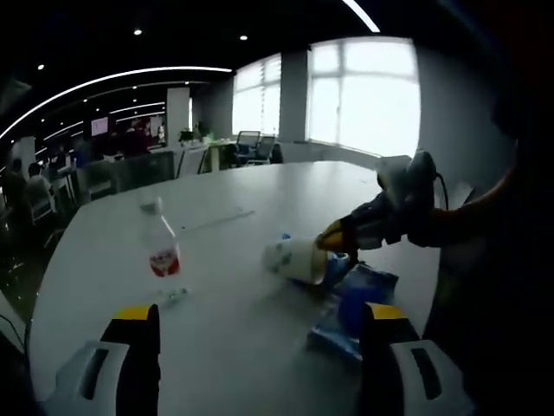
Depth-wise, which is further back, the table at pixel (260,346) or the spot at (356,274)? The spot at (356,274) is farther.
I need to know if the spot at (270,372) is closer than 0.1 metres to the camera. nope
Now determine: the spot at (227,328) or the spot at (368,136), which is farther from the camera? The spot at (368,136) lies farther out.
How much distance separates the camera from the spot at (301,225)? Depth: 0.527 metres.
